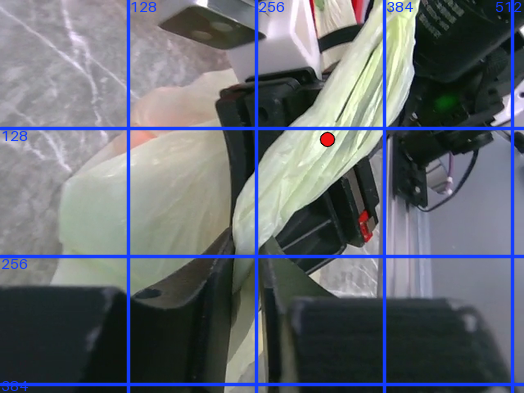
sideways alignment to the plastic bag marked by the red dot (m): right 0.03
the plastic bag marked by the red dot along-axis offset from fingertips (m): 0.02
